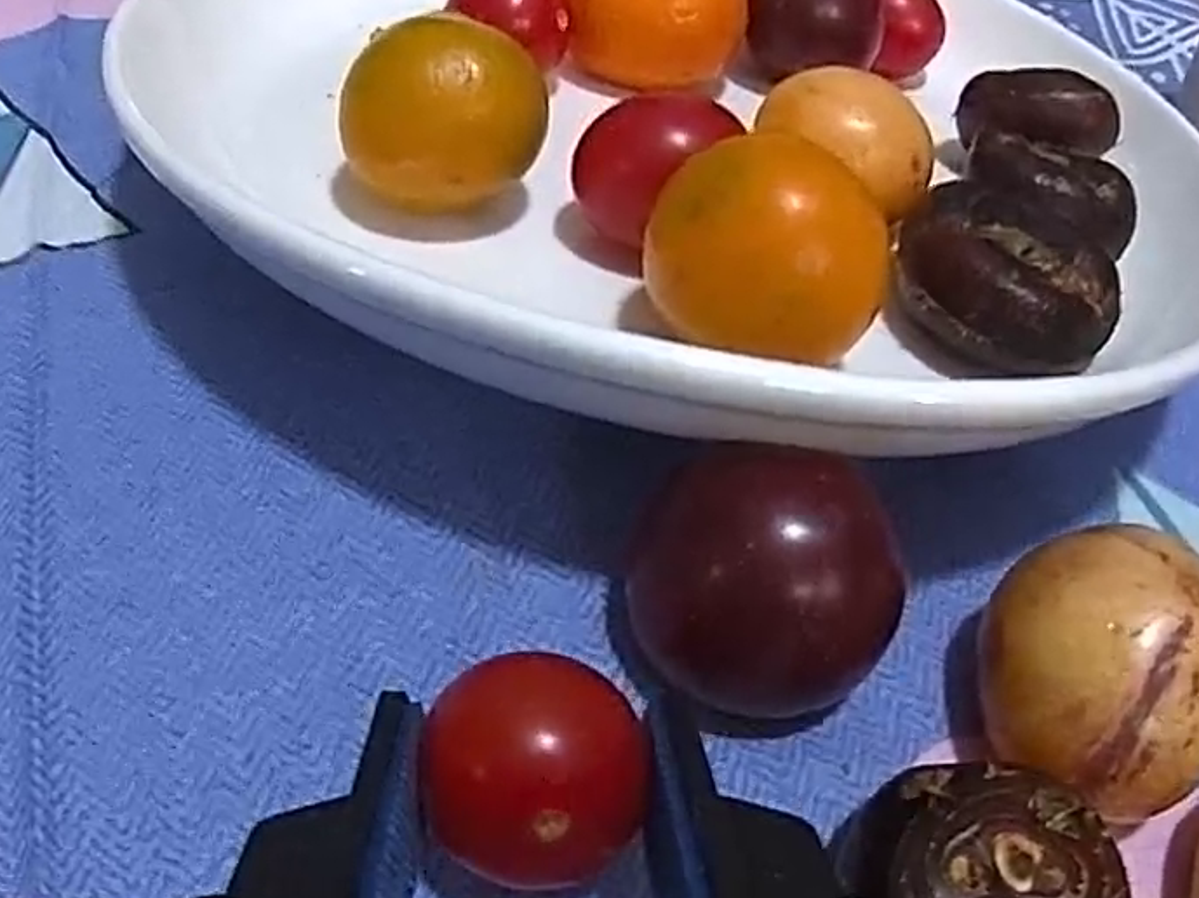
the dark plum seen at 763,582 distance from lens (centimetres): 13.3
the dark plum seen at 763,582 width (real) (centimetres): 3.9
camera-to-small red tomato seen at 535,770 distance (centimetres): 11.0
